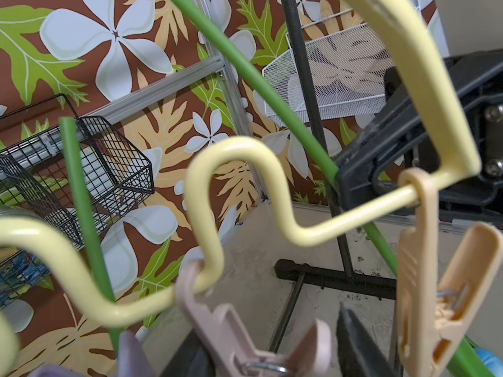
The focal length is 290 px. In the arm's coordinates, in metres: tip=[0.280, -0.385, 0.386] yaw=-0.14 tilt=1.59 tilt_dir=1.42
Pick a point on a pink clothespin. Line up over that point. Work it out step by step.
Pink clothespin: pixel (254, 351)
Spot straight below the gripper: (280, 326)
Offset right in the picture ≈ -0.008 m
Offset up in the picture ≈ -0.007 m
Picture right, in the arm's axes = (cos(yaw), sin(yaw)) = (cos(-0.14), sin(-0.14)) = (0.990, -0.140)
Picture up, in the arm's axes = (-sin(yaw), cos(yaw)) = (0.140, 0.990)
Move = offset right × picture right + offset up × picture up = -0.008 × (0.990, -0.140) + (-0.007) × (0.140, 0.990) = (-0.009, -0.006) m
New position = tip + move = (0.280, -0.385) + (-0.009, -0.006) = (0.271, -0.391) m
Length of the move = √((-0.009)² + (-0.006)²) = 0.011 m
Lined up before the move (within 0.02 m)? 0.011 < 0.02, so yes
